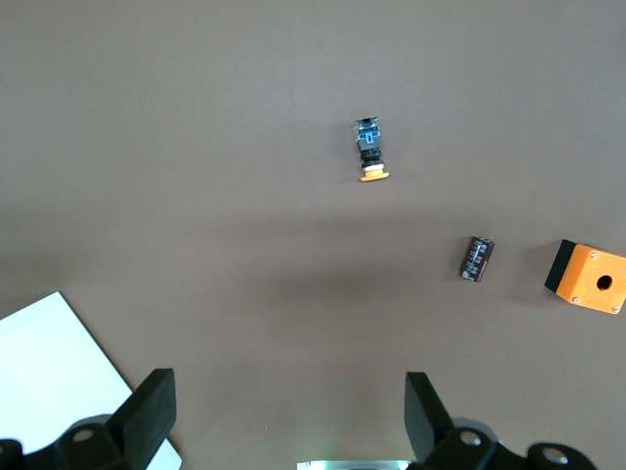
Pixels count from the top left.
Operator: What's the z-distance of pixel (107, 234) from the camera (cm)? Number only.
Robot: 58.8
Operator: Which of pixel (342, 385) or pixel (264, 48) is the shorter distance from the camera?
Robot: pixel (264, 48)
Operator: Quick one: depth of pixel (599, 198) (cm)? Number only.
Robot: 55.0
